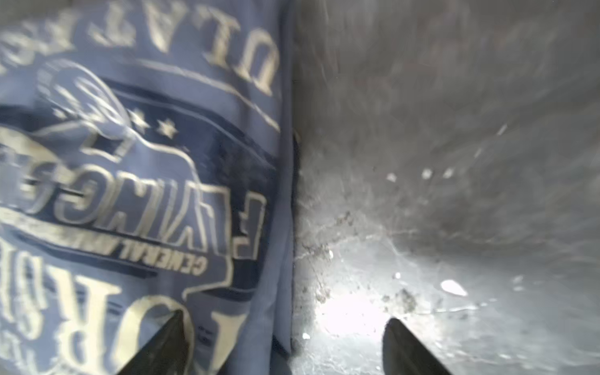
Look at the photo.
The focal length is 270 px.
Operator: Would the spot at pixel x=464, y=29 be more than 20 centimetres from the camera in this shot?
Robot: no
Operator: The spot at pixel x=92, y=59 is less than 6 centimetres from camera, true?
Robot: no
Operator: Tell me the distance from the viewpoint to the spot at pixel x=334, y=8.
Robot: 11.0 centimetres
Operator: More than 5.3 centimetres between the camera and the spot at pixel x=438, y=240?
Robot: yes
Operator: Identify the one closer to the camera: the spot at pixel x=316, y=339 or the spot at pixel x=95, y=204.
Robot: the spot at pixel x=95, y=204
Operator: Along the viewing direction, how far away is the spot at pixel x=256, y=246?
Robot: 11.0 centimetres
